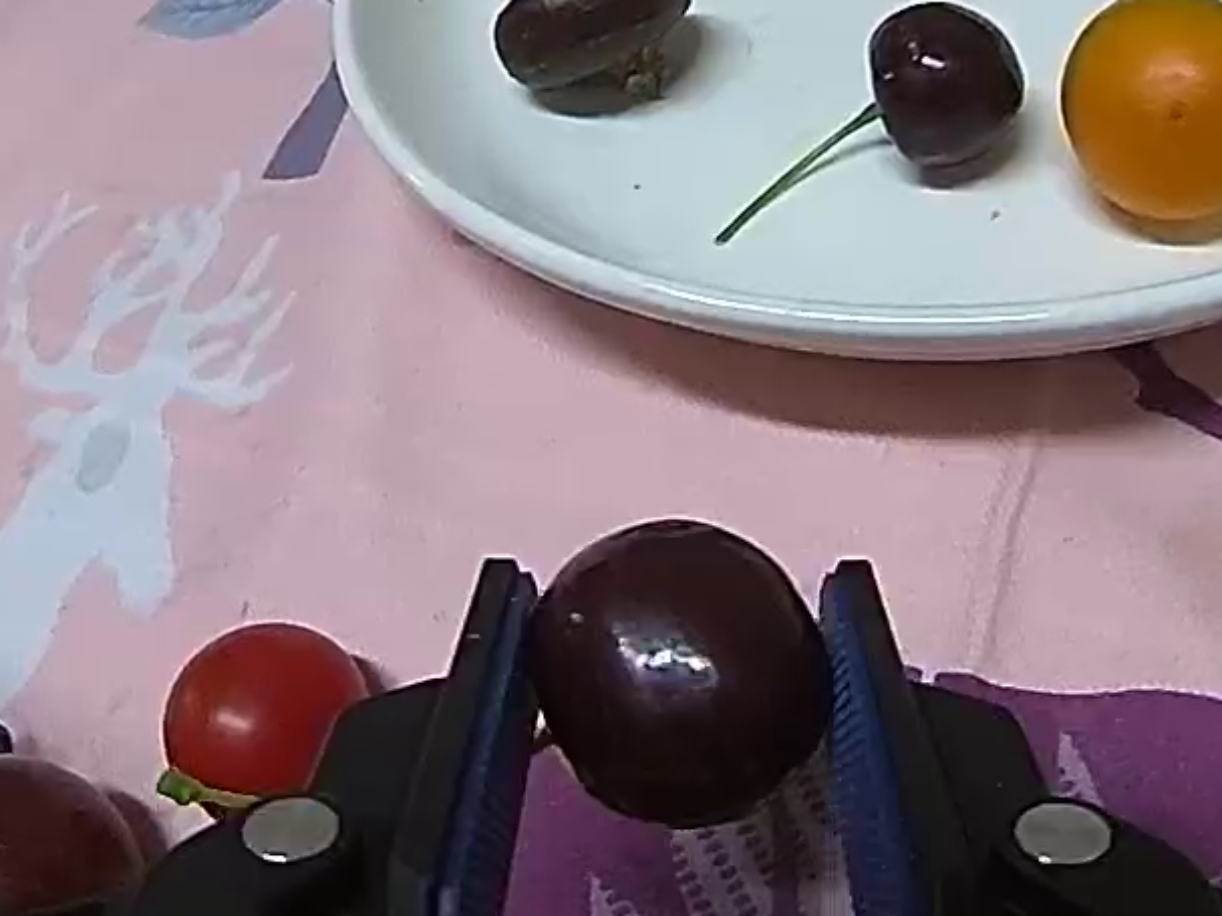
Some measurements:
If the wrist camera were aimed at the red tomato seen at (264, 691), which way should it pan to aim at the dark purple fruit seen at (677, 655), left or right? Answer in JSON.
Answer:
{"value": "right"}
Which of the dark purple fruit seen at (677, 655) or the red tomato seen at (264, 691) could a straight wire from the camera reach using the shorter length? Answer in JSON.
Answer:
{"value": "the dark purple fruit"}
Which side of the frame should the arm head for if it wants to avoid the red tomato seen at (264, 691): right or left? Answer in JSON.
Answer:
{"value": "right"}
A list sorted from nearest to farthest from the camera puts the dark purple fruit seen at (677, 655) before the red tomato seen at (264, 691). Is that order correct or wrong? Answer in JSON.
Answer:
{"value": "correct"}
